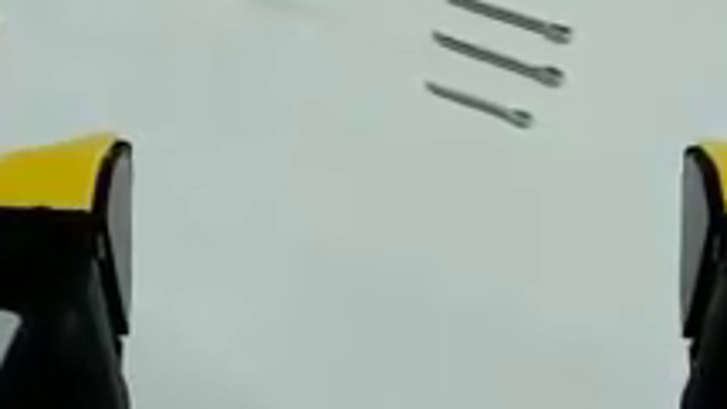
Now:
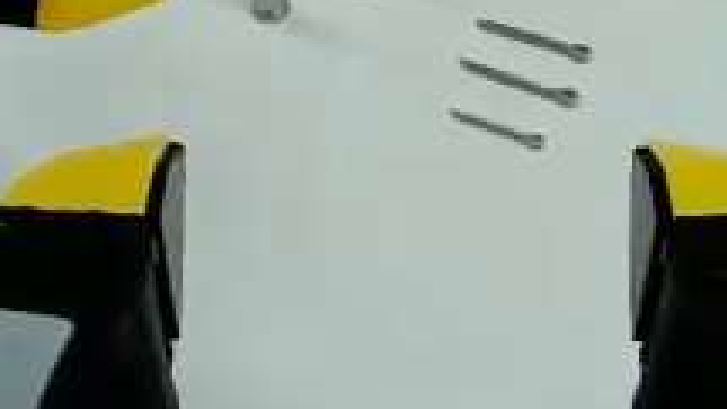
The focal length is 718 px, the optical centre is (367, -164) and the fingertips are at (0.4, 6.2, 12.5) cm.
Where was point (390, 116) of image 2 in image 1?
[357, 86]
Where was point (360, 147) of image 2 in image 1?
[327, 117]
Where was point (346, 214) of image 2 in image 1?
[316, 189]
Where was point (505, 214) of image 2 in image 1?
[482, 192]
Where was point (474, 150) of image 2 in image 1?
[450, 125]
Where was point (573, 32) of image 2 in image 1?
[550, 12]
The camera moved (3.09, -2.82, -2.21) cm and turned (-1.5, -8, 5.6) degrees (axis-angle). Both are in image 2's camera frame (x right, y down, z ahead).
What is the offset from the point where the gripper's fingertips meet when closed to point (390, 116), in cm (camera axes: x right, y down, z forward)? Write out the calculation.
Match in image 1: (357, 86)
Lens distortion: large, but it mostly cancels out here
With the camera's turn undone = (357, 86) rotated by (1.5, 8, -5.6) degrees = (481, 62)
Shift in x = 481 - 390 = 91 px
Pixels from centre = 481 - 367 = 114 px
Depth = (focal length * move right - pixels from centre * move ahead) / shift = (718 * 3.09 - 114 * (-2.21)) / 91 = (2218.62 - (-251.94)) / 91 = 2470.56 / 91 = 27.1 cm
Right of the camera: about 0.9 cm
Down from the camera: about 11.2 cm
Offset = (right, down, depth) - fingertips = (0.9, 11.2, 27.1) - (0.4, 6.2, 12.5) = (0.5, 5.0, 14.6) cm
Is that point where the fingertips would close? no
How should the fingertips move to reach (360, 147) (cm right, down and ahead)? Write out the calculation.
Match in image 1: (327, 117)
Lens distortion: large, but it mostly cancels out here
With the camera's turn undone = (327, 117) rotated by (1.5, 8, -5.6) degrees = (454, 94)
Shift in x = 454 - 360 = 94 px
Pixels from centre = 454 - 367 = 87 px
Depth = (focal length * move right - pixels from centre * move ahead) / shift = (718 * 3.09 - 87 * (-2.21)) / 94 = (2218.62 - (-192.27)) / 94 = 2410.89 / 94 = 25.6 cm
Right of the camera: about -0.3 cm
Down from the camera: about 11.8 cm
Offset = (right, down, depth) - fingertips = (-0.3, 11.8, 25.6) - (0.4, 6.2, 12.5) = (-0.7, 5.6, 13.1) cm
Is that point where the fingertips would close? no
